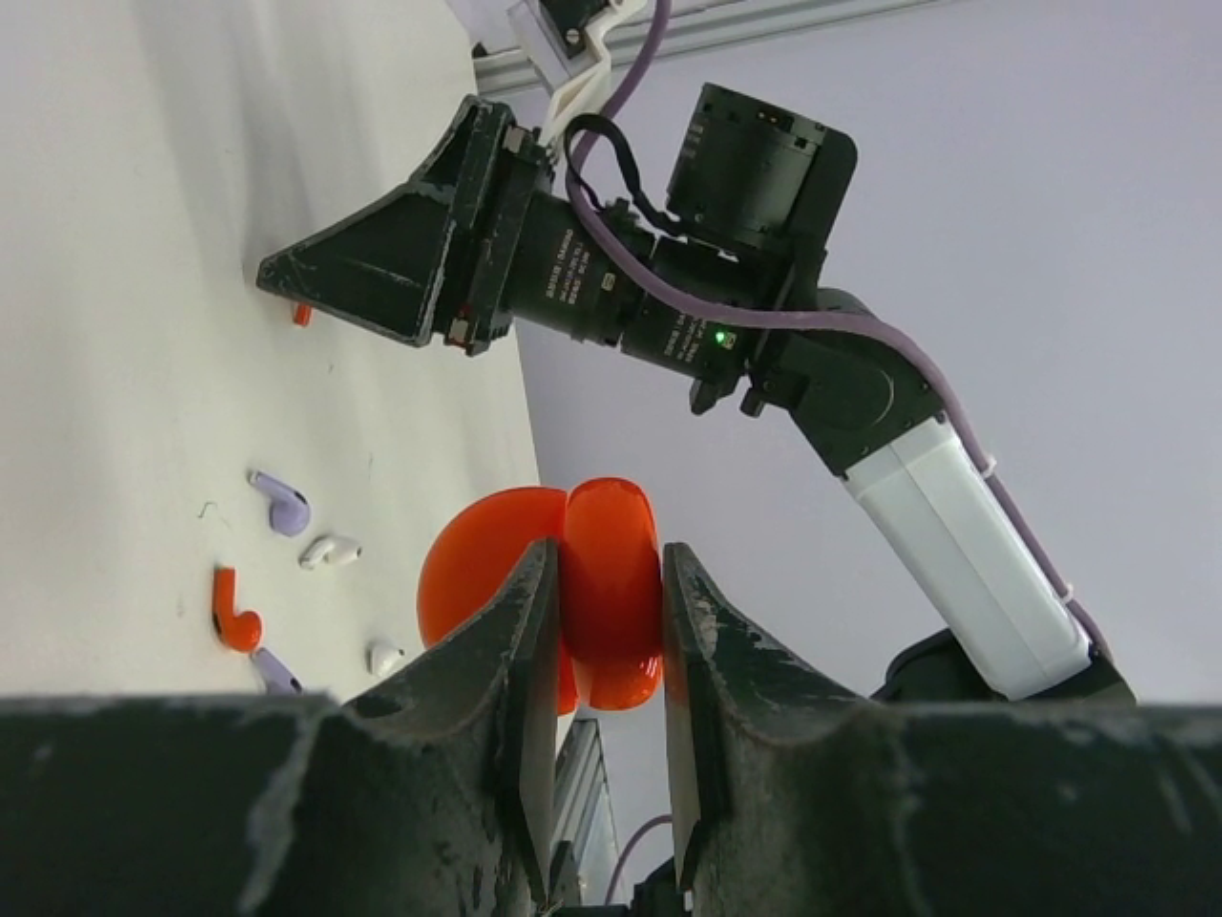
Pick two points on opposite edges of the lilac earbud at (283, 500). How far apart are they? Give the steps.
True size: about 2.6 cm
Edges: (273, 478), (298, 534)
Apparent size = sqrt((298 - 273)^2 + (534 - 478)^2) = 61 px
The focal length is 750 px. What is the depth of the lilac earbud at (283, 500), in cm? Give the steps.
Distance from the camera = focal length * true size / apparent size = 750 * 2.6 / 61 = 32.0 cm
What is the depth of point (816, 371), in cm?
31.6
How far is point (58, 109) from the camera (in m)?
0.231
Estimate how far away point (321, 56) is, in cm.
41.4
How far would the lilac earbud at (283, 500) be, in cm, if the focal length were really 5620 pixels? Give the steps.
Distance from the camera = focal length * true size / apparent size = 5620 * 2.6 / 61 = 239.5 cm
